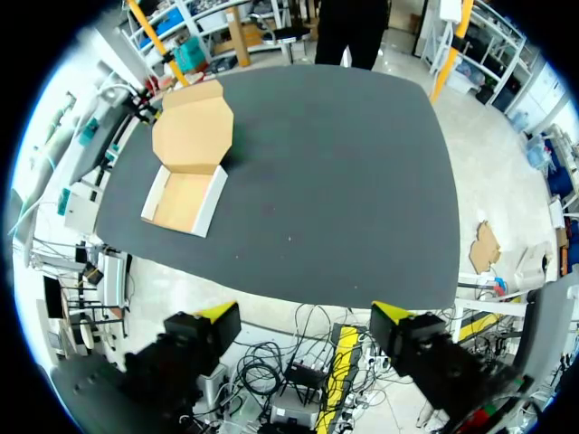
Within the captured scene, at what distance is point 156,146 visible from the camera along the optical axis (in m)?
0.331

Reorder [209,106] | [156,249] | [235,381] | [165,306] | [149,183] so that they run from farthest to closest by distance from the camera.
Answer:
[165,306], [235,381], [149,183], [156,249], [209,106]

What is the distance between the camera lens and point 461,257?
37.92 inches

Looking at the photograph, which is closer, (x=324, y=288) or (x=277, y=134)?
(x=324, y=288)

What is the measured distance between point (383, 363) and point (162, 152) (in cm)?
134.0

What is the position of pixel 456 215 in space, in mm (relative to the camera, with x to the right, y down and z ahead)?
(331, -36, 309)

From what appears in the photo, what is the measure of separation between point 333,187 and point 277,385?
3.486ft

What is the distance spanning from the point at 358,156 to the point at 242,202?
25.2 centimetres

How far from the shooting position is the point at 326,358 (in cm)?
84.9

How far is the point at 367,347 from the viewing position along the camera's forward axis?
895mm

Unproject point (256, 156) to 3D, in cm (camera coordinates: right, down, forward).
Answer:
(-9.9, -16.1, 37.6)

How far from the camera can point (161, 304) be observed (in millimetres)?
1095

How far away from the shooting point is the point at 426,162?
0.340 meters

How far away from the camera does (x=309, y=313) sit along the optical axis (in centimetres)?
96.4

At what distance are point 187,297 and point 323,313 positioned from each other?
91.8 cm

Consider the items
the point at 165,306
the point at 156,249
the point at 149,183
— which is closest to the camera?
the point at 156,249

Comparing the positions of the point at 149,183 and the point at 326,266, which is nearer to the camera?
the point at 326,266

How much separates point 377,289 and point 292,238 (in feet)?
0.567

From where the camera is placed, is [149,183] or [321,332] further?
[321,332]

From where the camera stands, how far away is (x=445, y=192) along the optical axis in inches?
12.66

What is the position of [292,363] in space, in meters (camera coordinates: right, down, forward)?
(-0.054, 0.705, 0.838)

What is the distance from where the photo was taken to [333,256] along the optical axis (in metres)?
0.315

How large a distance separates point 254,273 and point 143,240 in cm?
33.8
